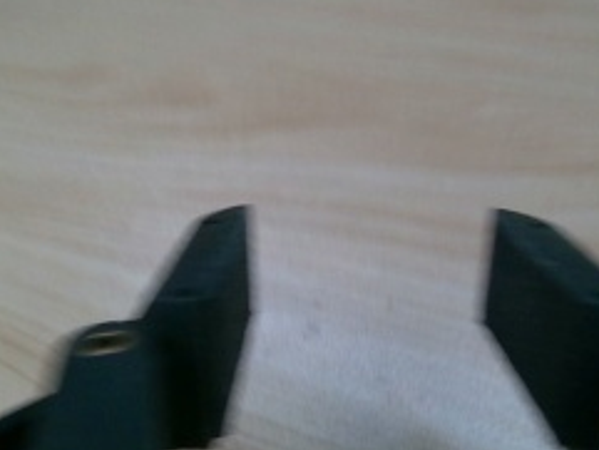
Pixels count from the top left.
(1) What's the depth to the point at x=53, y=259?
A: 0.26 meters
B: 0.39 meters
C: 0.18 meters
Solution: C
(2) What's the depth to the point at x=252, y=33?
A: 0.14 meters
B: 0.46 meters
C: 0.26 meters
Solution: C
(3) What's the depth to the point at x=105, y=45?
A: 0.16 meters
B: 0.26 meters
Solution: B
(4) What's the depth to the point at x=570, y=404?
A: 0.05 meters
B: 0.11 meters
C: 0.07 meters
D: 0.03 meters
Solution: C
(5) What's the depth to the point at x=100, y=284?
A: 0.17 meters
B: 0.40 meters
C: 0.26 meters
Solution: A
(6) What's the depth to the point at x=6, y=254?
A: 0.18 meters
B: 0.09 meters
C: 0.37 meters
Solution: A
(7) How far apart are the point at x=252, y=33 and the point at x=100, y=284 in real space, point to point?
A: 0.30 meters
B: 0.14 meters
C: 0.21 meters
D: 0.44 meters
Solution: B
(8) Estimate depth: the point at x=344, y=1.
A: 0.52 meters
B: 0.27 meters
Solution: B
